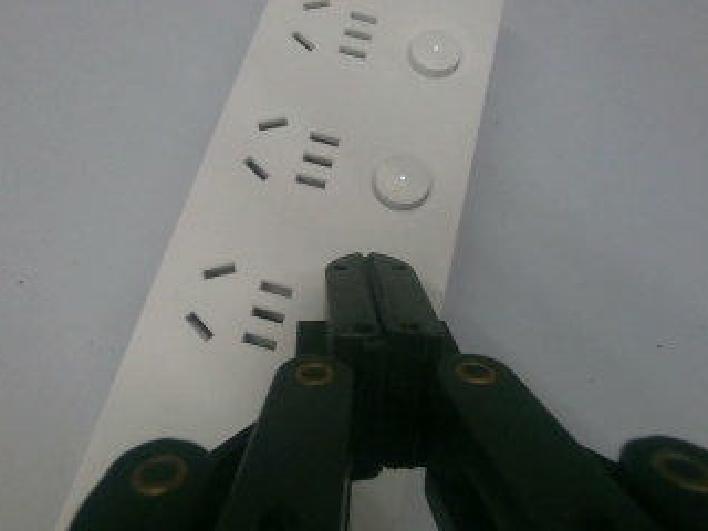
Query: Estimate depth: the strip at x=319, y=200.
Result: 10 centimetres
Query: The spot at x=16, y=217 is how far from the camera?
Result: 14 centimetres
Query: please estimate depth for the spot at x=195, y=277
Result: 9 centimetres
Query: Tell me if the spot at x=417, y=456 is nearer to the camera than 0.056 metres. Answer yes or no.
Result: no
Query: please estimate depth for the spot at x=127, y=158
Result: 15 centimetres
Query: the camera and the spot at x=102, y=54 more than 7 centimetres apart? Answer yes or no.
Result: yes
